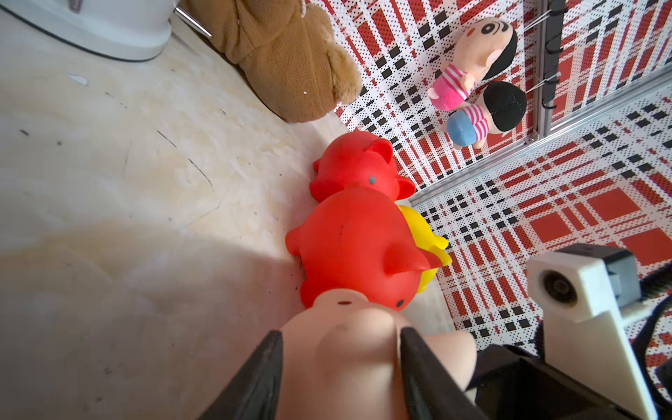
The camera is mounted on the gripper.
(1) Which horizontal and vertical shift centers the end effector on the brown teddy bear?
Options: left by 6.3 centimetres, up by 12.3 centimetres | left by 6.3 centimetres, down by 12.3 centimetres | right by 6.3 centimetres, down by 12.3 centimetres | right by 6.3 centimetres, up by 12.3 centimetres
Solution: left by 6.3 centimetres, up by 12.3 centimetres
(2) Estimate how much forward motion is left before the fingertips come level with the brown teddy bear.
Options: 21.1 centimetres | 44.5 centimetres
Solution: 21.1 centimetres
